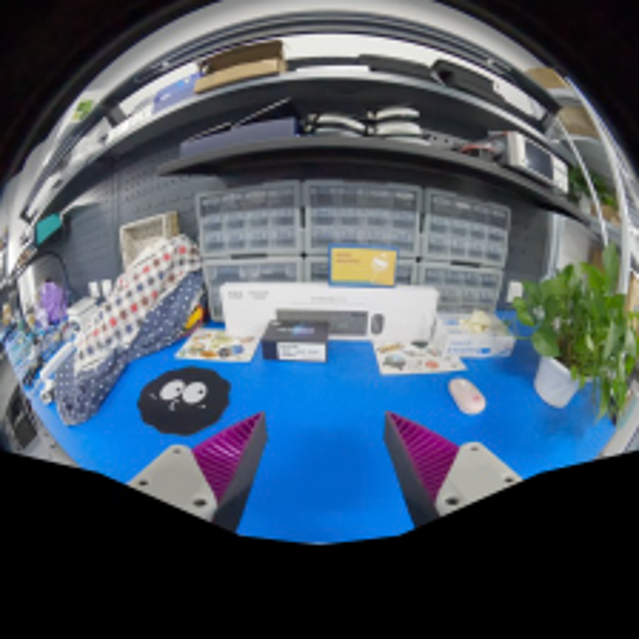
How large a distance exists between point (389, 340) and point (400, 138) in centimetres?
50.0

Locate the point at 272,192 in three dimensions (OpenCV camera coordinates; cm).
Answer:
(-11.4, -30.3, 53.9)

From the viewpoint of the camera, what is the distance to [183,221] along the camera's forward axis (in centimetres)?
73.7

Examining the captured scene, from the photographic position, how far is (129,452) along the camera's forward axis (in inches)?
11.02

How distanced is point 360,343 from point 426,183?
52.7 centimetres

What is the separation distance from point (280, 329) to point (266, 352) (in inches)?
2.50

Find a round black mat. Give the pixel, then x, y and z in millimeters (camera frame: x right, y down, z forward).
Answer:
(186, 397), at (-263, 156, 424)

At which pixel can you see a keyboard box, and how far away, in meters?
(329,309), 0.593 meters

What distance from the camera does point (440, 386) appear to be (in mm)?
456

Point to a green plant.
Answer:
(586,332)

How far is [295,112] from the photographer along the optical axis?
1.514 feet

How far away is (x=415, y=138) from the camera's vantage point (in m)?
0.420

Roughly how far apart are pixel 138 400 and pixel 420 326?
0.682m

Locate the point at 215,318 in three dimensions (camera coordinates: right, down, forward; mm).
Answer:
(-312, -2, 700)

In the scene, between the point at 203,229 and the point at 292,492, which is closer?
the point at 292,492

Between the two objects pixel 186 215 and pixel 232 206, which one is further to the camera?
pixel 186 215

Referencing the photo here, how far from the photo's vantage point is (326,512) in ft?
0.801

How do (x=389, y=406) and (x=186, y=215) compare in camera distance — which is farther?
(x=186, y=215)

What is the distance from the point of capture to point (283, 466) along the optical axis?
311 mm

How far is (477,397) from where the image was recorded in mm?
368

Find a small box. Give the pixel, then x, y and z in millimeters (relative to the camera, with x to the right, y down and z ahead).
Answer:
(298, 346), at (-47, 60, 534)

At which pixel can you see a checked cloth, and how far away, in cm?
[129, 309], 49.9 cm

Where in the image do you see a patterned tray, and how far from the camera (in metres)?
[215,346], 0.600 metres
